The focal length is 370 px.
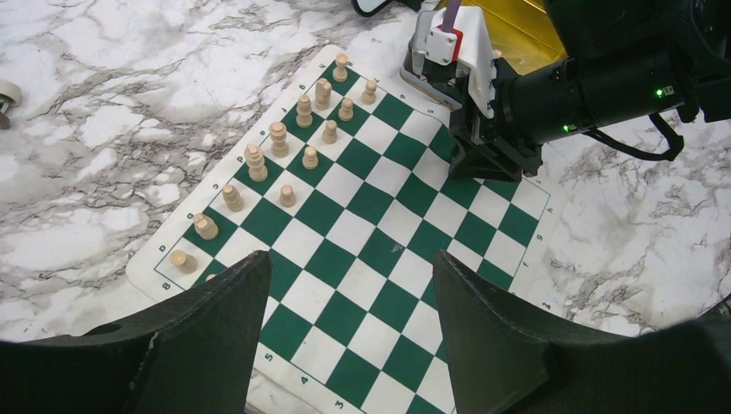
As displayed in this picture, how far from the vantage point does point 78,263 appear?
1.068 ft

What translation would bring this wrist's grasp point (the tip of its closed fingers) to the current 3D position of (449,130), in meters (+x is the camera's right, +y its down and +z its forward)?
(0.071, -0.083, 0.148)

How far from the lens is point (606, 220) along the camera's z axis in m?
0.426

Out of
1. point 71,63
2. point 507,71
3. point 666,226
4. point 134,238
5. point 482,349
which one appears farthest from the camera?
point 666,226

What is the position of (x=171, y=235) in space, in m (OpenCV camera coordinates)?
(-0.183, 0.023, 0.344)

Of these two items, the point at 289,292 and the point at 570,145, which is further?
the point at 570,145

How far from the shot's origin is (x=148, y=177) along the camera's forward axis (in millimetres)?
360

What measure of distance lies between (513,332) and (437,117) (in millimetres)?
386

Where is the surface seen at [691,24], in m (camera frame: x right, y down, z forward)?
(0.168, -0.097, 0.193)

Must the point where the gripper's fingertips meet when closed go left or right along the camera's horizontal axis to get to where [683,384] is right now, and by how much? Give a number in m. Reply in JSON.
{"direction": "right", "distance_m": 0.038}

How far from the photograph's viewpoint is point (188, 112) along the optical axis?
0.389 m

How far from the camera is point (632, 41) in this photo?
0.715ft

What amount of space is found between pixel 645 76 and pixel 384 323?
271mm

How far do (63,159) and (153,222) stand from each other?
0.108 metres

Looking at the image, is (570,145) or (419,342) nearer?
(419,342)

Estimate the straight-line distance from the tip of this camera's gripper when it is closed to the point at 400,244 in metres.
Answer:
0.230

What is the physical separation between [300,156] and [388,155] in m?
0.094

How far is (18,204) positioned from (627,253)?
61.5 cm

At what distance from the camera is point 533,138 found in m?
0.292

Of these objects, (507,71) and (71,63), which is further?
(71,63)

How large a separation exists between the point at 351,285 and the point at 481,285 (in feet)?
0.850

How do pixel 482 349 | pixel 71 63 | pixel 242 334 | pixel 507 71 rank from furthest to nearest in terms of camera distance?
pixel 71 63
pixel 507 71
pixel 242 334
pixel 482 349

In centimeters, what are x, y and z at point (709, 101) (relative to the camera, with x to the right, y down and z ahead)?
(19.2, -6.2, 20.9)

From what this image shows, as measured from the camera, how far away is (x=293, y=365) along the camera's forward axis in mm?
324

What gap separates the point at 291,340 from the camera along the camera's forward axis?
330 mm

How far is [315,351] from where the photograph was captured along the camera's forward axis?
0.330 m

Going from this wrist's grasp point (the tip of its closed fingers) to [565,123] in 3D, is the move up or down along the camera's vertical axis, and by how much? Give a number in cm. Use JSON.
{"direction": "up", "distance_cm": 8.2}
